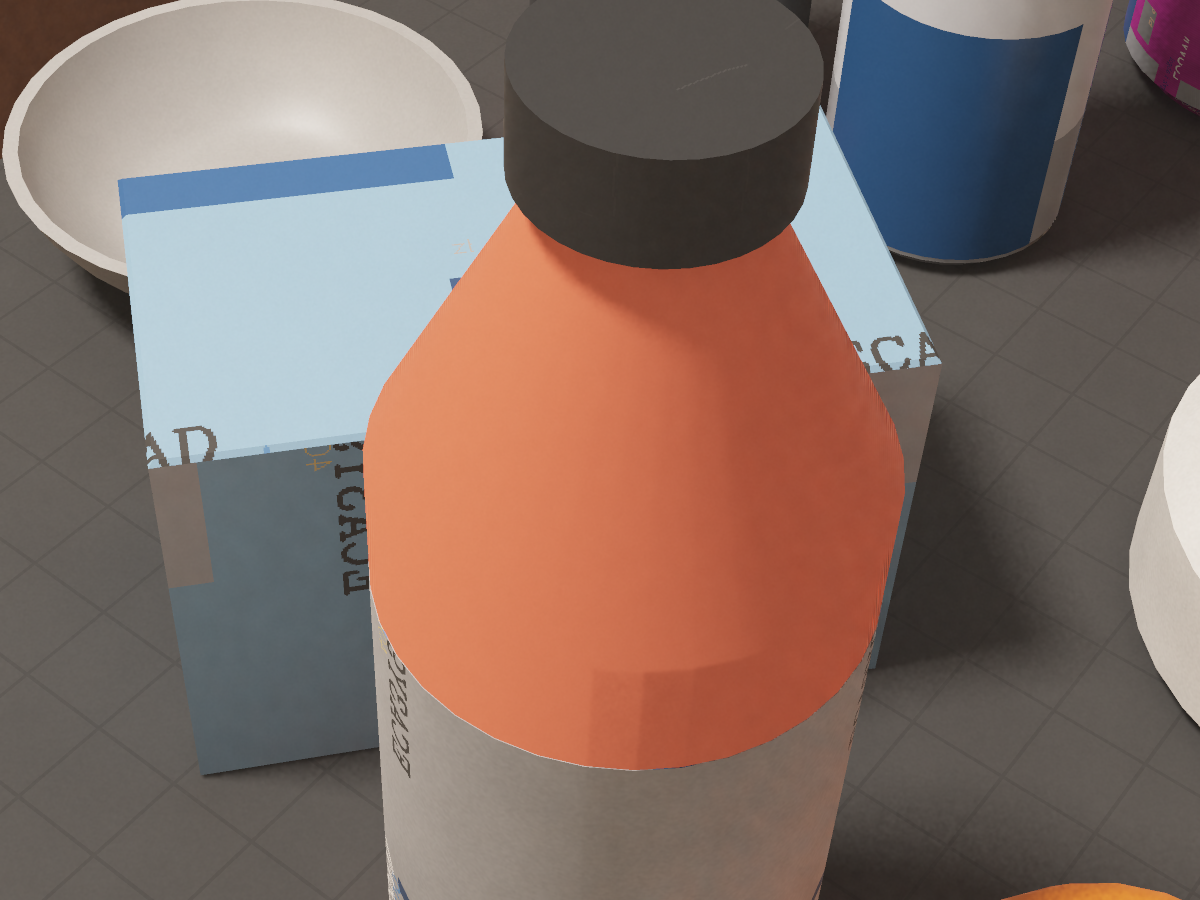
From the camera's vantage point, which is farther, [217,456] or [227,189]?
[227,189]

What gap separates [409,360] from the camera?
0.761 feet

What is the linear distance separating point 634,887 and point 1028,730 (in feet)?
0.455

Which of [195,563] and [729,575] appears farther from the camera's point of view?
[195,563]

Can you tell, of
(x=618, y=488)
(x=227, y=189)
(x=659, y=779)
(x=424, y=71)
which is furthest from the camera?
(x=424, y=71)

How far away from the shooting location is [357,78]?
46.0 cm

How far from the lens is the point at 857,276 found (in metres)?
0.330

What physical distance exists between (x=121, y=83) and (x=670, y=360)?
28.0 centimetres

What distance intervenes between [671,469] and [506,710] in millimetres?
36

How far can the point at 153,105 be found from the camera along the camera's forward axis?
1.499 feet

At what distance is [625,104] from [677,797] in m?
0.082

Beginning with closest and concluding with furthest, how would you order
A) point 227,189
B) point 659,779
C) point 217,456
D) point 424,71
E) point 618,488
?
point 618,488 → point 659,779 → point 217,456 → point 227,189 → point 424,71

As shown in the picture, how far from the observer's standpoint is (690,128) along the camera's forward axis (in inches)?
7.51

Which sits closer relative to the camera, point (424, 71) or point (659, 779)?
point (659, 779)

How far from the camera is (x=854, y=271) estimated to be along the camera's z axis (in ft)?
1.086

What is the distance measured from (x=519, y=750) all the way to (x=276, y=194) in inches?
5.39

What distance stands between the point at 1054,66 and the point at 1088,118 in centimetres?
8.0

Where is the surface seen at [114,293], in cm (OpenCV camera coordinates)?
(-10.0, -3.2, 43.3)

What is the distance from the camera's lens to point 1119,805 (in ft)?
1.170

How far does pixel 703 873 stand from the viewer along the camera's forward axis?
248 mm

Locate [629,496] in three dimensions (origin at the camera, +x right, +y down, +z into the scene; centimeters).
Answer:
(0.3, 0.5, 21.0)

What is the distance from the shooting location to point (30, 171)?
42.3 centimetres

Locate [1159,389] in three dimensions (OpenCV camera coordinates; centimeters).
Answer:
(11.3, -1.2, 42.6)
